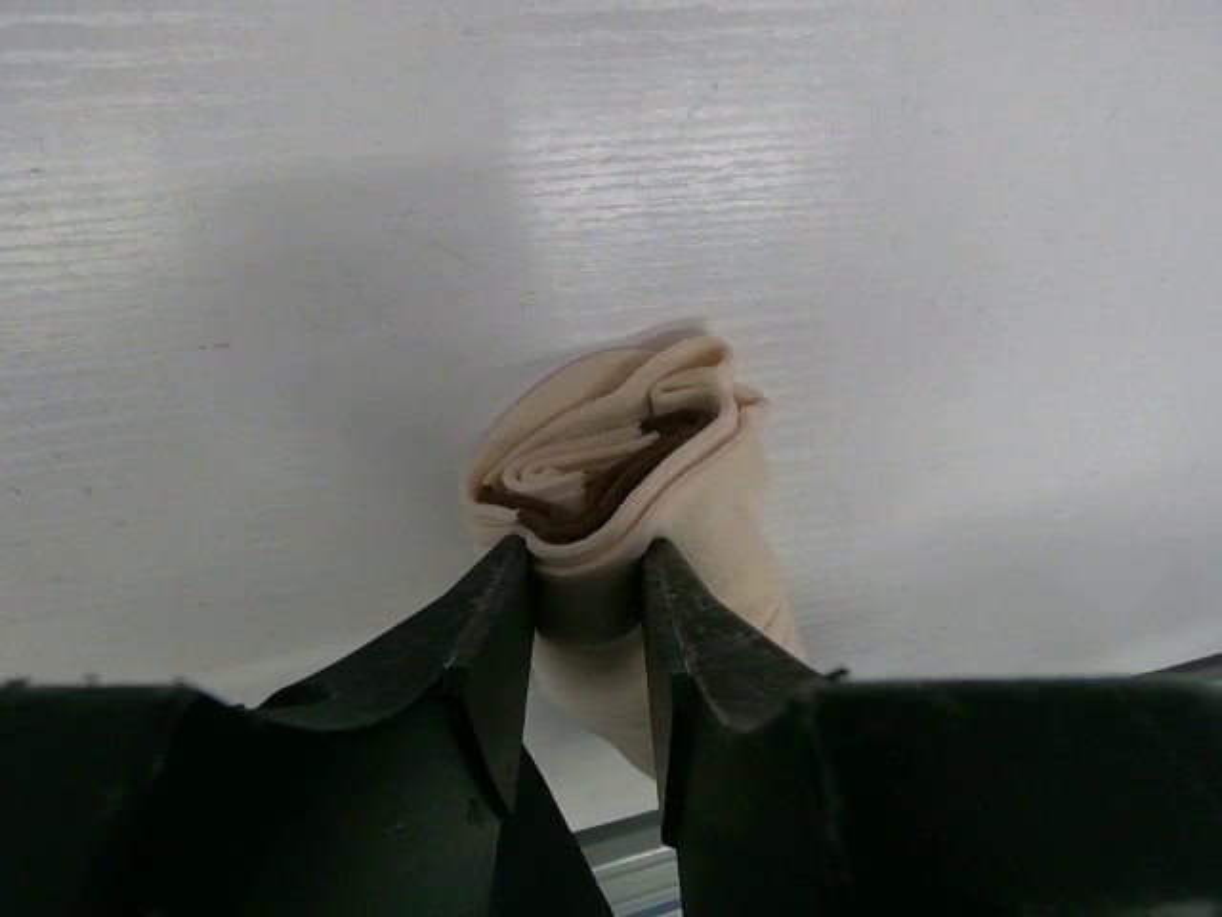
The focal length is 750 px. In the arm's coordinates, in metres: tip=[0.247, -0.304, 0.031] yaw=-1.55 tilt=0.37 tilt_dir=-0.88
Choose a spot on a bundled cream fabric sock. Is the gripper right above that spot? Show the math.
Bundled cream fabric sock: pixel (631, 449)
Spot straight below the gripper: (586, 550)
Offset right in the picture ≈ 0.013 m
Offset up in the picture ≈ 0.013 m
Picture right, in the arm's axes = (cos(yaw), sin(yaw)) = (cos(-1.55), sin(-1.55)) = (0.021, -1.000)
Picture up, in the arm's axes = (-sin(yaw), cos(yaw)) = (1.000, 0.021)
Move = offset right × picture right + offset up × picture up = 0.013 × (0.021, -1.000) + 0.013 × (1.000, 0.021) = (0.013, -0.013) m
New position = tip + move = (0.247, -0.304) + (0.013, -0.013) = (0.260, -0.317) m
Length of the move = √(0.013² + (-0.013)²) = 0.018 m
Lined up (within 0.02 m)? 0.018 < 0.02, so yes
